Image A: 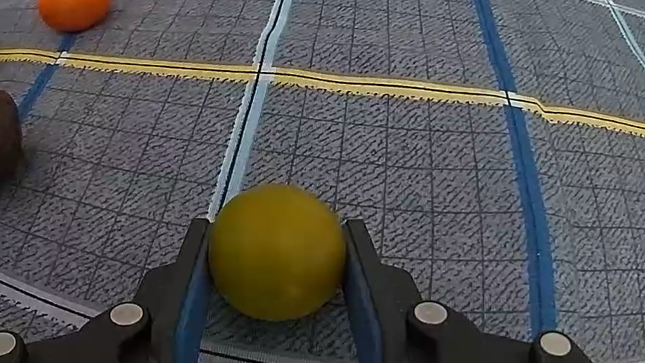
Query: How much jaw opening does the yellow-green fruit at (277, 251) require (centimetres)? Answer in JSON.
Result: {"answer_cm": 3.4}
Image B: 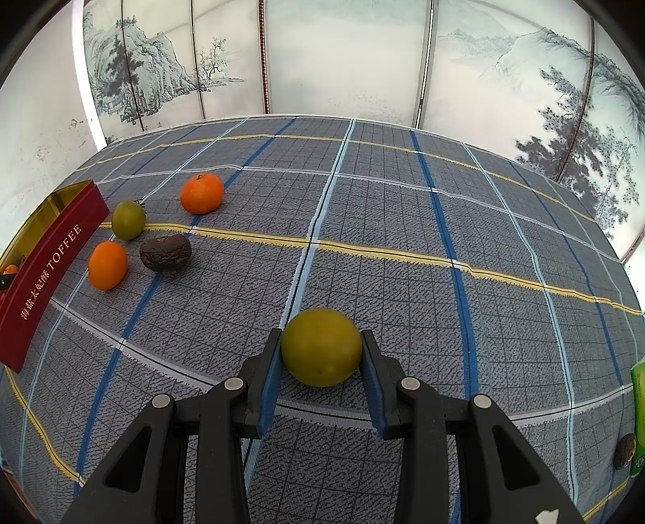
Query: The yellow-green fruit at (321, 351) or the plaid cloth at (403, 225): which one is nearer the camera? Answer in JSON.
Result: {"answer": "yellow-green fruit"}
